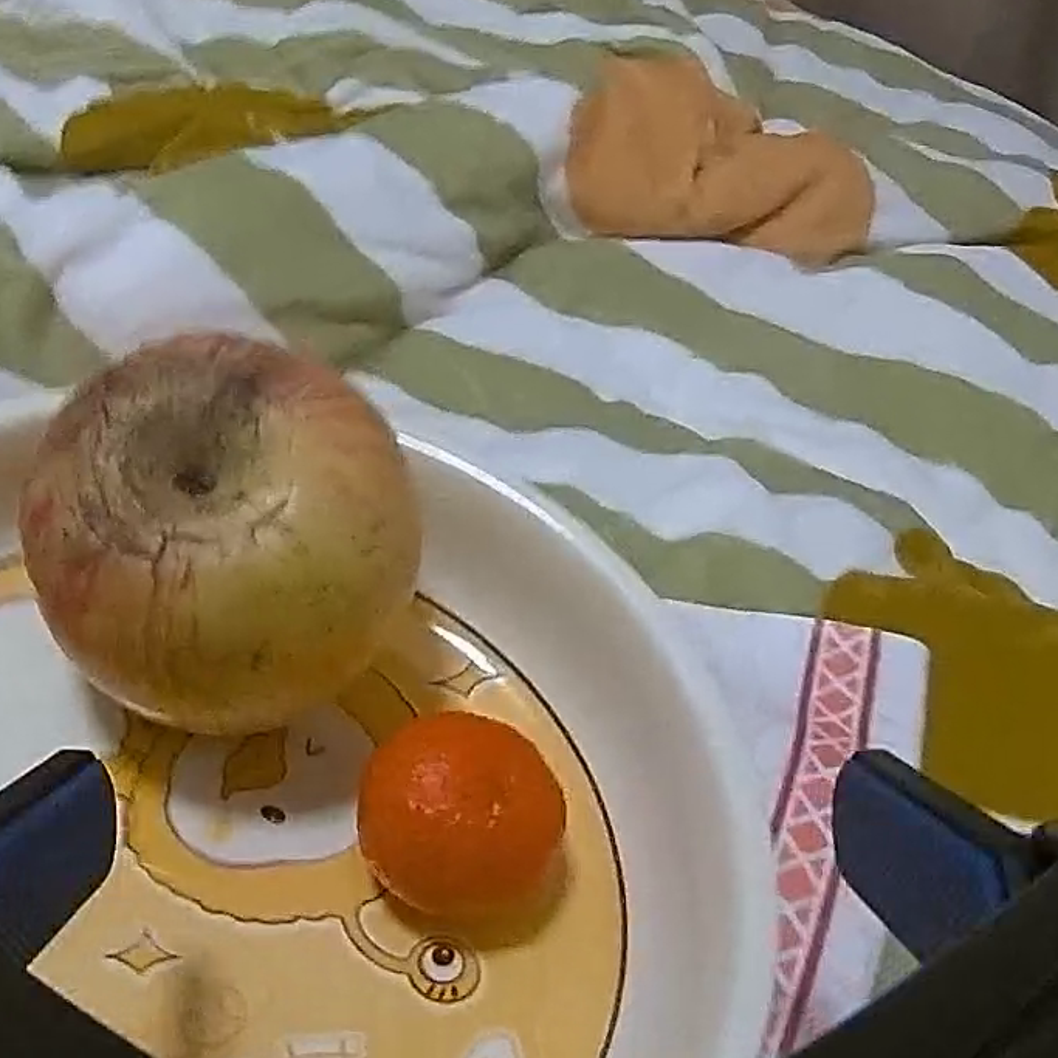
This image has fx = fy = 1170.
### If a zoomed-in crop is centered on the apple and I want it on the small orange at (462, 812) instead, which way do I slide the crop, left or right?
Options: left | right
right

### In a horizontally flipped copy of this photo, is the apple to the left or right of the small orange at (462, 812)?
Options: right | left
right

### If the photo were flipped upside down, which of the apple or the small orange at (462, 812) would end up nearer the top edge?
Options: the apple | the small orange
the small orange

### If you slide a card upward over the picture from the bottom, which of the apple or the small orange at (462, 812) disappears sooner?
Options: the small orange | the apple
the small orange

